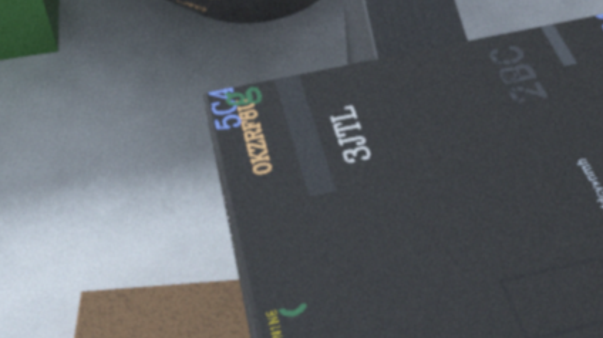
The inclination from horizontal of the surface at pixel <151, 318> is 0 degrees.
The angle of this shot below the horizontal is 46 degrees.
